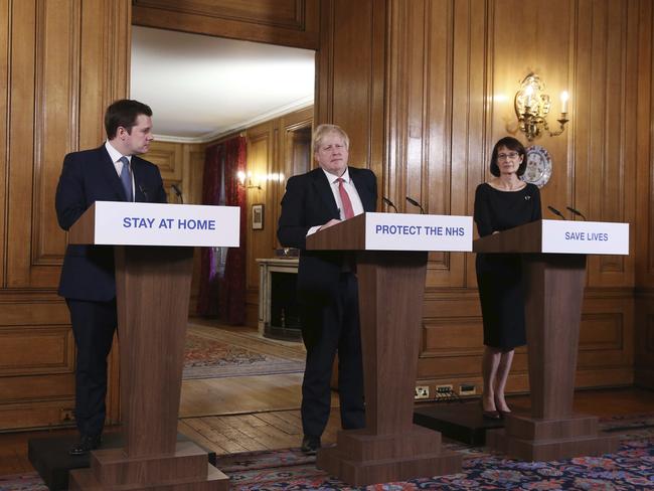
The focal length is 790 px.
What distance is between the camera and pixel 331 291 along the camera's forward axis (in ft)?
11.4

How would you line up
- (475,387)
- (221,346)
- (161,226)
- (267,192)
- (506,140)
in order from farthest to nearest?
(267,192), (221,346), (475,387), (506,140), (161,226)

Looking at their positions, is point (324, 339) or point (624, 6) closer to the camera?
point (324, 339)

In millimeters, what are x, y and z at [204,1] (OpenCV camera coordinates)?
(-795, -1586, 5129)

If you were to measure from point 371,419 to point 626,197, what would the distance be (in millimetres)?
3467

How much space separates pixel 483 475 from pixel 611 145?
3332 mm

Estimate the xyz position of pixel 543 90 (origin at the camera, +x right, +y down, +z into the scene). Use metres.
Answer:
(1.49, -1.07, 5.44)

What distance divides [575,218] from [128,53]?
3.18 meters

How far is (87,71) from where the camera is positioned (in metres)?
4.10

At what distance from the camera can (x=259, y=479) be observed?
123 inches

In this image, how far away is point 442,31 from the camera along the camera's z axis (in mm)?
5129

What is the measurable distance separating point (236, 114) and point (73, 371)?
22.9 feet

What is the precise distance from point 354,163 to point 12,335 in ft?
7.89

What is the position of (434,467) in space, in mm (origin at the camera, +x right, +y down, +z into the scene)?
(425, 879, 3127)

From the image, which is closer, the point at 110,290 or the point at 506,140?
the point at 110,290

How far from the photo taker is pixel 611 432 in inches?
162

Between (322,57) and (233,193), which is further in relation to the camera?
(233,193)

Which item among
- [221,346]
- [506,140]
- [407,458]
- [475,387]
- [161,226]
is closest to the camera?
[161,226]

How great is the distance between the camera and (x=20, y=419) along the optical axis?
3.99 m

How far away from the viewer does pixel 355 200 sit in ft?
11.5

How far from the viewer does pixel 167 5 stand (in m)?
4.99

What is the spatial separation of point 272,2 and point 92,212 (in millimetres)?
3267

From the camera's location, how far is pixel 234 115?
1073 cm
